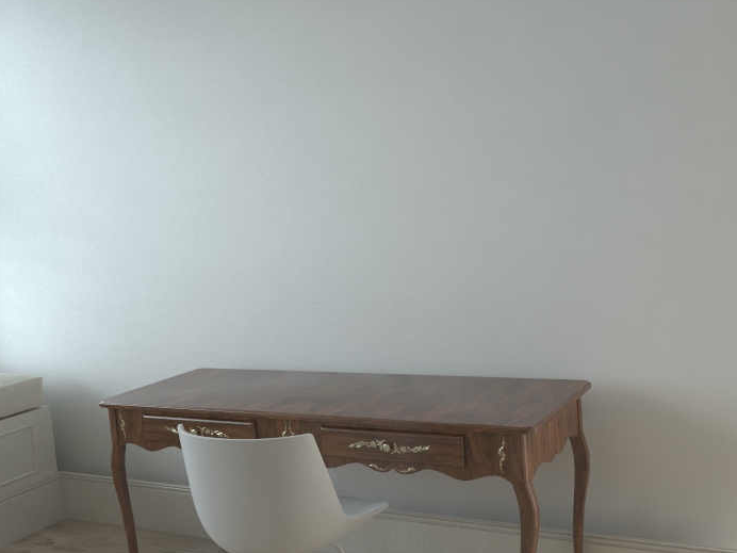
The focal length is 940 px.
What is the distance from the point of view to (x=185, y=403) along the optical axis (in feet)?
9.36

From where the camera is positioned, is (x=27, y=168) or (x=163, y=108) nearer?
(x=163, y=108)

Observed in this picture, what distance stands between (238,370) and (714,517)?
5.25 ft

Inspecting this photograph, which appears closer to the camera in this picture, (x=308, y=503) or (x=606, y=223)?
(x=308, y=503)

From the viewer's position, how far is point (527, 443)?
7.72 feet

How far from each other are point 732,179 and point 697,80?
0.93 feet

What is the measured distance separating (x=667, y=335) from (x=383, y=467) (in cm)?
91

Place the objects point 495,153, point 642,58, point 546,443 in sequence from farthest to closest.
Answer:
point 495,153
point 642,58
point 546,443

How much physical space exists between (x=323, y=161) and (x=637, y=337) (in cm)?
117

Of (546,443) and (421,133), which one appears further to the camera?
(421,133)

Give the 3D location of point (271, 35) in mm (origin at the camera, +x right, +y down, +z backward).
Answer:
(-336, -827, -3243)

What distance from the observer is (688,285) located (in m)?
2.71

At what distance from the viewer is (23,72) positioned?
3808 mm

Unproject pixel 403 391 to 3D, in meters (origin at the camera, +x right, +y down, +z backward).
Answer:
(0.10, 0.34, -2.80)

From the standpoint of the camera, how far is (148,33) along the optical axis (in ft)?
11.4

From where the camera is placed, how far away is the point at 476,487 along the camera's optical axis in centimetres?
309

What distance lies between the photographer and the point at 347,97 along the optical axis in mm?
3135

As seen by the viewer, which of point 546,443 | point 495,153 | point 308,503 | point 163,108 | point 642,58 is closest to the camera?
point 308,503

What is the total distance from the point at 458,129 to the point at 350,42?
48 cm

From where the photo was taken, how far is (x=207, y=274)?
11.5 ft

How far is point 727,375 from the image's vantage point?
2694 mm

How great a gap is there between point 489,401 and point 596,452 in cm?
49

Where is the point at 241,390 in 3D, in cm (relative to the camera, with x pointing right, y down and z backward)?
(-41, 36, -298)
